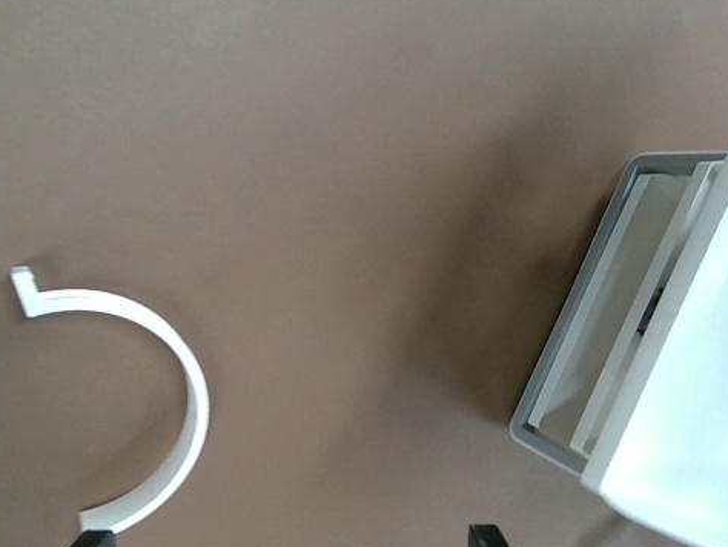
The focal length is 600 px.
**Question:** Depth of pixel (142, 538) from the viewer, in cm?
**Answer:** 39.7 cm

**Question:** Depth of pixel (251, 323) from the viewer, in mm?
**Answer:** 409 mm

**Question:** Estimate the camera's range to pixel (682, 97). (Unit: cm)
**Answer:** 58.0 cm

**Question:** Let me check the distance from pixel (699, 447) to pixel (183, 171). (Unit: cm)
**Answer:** 35.8 cm

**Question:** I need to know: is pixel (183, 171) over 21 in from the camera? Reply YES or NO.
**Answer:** NO

